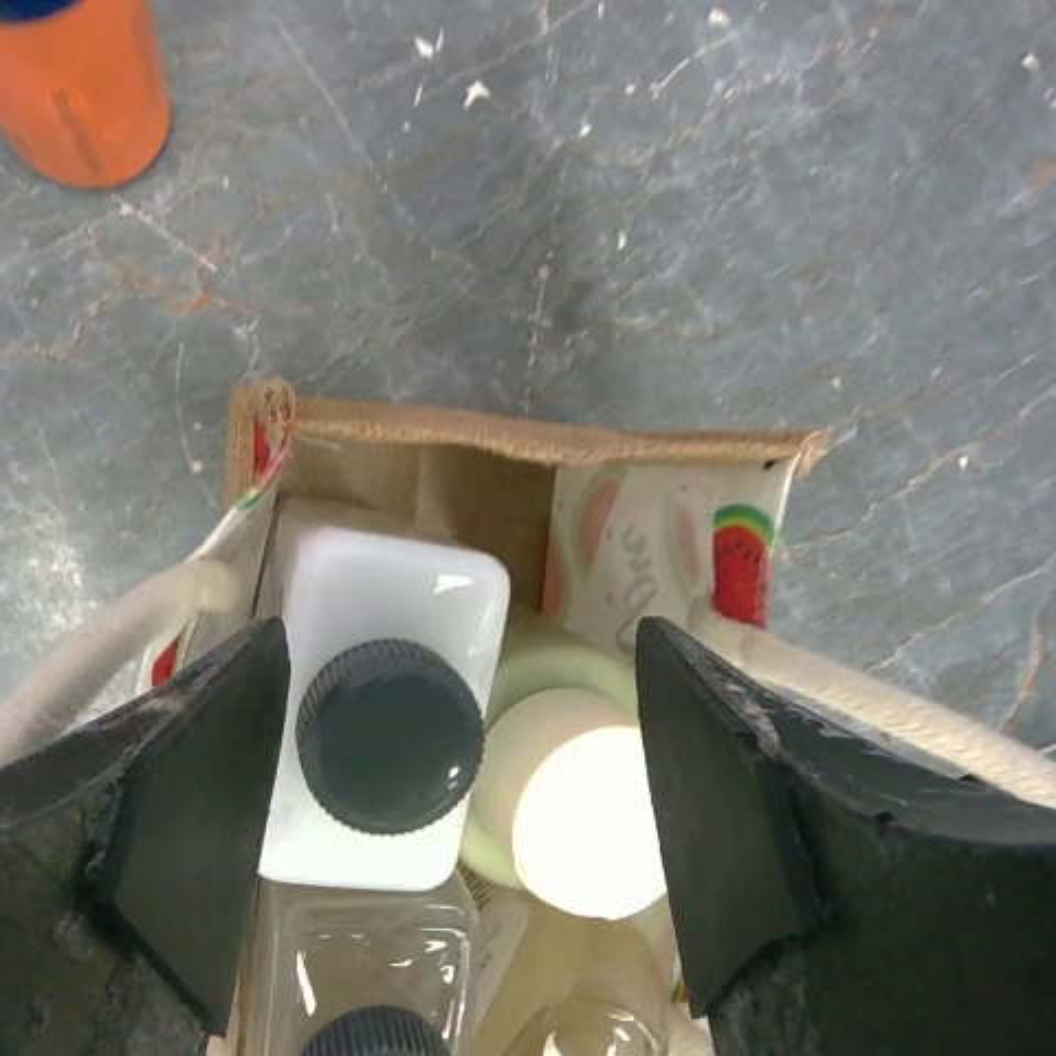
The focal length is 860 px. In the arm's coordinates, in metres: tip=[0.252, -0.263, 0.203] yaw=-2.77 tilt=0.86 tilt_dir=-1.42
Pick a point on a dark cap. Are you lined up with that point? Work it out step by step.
Dark cap: at (388, 738)
Going straight down, the gripper lands at: (425, 614)
Error right in the picture ≈ -0.011 m
Error up in the picture ≈ -0.019 m
Picture right, in the arm's axes = (cos(yaw), sin(yaw)) = (cos(-2.77), sin(-2.77)) = (-0.932, -0.363)
Picture up, in the arm's axes = (-sin(yaw), cos(yaw)) = (0.363, -0.932)
Move = error right · picture right + error up · picture up = -0.011 · (-0.932, -0.363) + (-0.019) · (0.363, -0.932) = (0.003, 0.022) m
New position = tip + move = (0.252, -0.263) + (0.003, 0.022) = (0.255, -0.241) m
Distance to move = √(0.003² + 0.022²) = 0.022 m
Lined up (within 0.02 m)? 0.022 ≥ 0.02, so no
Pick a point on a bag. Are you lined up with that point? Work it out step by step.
Bag: at (524, 432)
Going straight down, the gripper lands at: (425, 614)
Error right in the picture ≈ 0.029 m
Error up in the picture ≈ 0.039 m
Picture right, in the arm's axes = (cos(yaw), sin(yaw)) = (cos(-2.77), sin(-2.77)) = (-0.932, -0.363)
Picture up, in the arm's axes = (-sin(yaw), cos(yaw)) = (0.363, -0.932)
Move = error right · picture right + error up · picture up = 0.029 · (-0.932, -0.363) + 0.039 · (0.363, -0.932) = (-0.013, -0.047) m
New position = tip + move = (0.252, -0.263) + (-0.013, -0.047) = (0.239, -0.310) m
Distance to move = √((-0.013)² + (-0.047)²) = 0.049 m
Lined up (within 0.02 m)? 0.049 ≥ 0.02, so no
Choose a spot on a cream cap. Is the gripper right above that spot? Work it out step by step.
Cream cap: at (573, 821)
Going straight down, the gripper lands at: (425, 614)
Error right in the picture ≈ 0.035 m
Error up in the picture ≈ -0.049 m
Picture right, in the arm's axes = (cos(yaw), sin(yaw)) = (cos(-2.77), sin(-2.77)) = (-0.932, -0.363)
Picture up, in the arm's axes = (-sin(yaw), cos(yaw)) = (0.363, -0.932)
Move = error right · picture right + error up · picture up = 0.035 · (-0.932, -0.363) + (-0.049) · (0.363, -0.932) = (-0.050, 0.033) m
New position = tip + move = (0.252, -0.263) + (-0.050, 0.033) = (0.202, -0.230) m
Distance to move = √((-0.050)² + 0.033²) = 0.060 m
Lined up (within 0.02 m)? 0.060 ≥ 0.02, so no
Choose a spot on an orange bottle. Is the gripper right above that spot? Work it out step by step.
Orange bottle: at (51, 84)
Going straight down, the gripper lands at: (425, 614)
Error right in the picture ≈ -0.081 m
Error up in the picture ≈ 0.127 m
Picture right, in the arm's axes = (cos(yaw), sin(yaw)) = (cos(-2.77), sin(-2.77)) = (-0.932, -0.363)
Picture up, in the arm's axes = (-sin(yaw), cos(yaw)) = (0.363, -0.932)
Move = error right · picture right + error up · picture up = -0.081 · (-0.932, -0.363) + 0.127 · (0.363, -0.932) = (0.122, -0.089) m
New position = tip + move = (0.252, -0.263) + (0.122, -0.089) = (0.374, -0.352) m
Distance to move = √(0.122² + (-0.089)²) = 0.151 m
Lined up (within 0.02 m)? 0.151 ≥ 0.02, so no
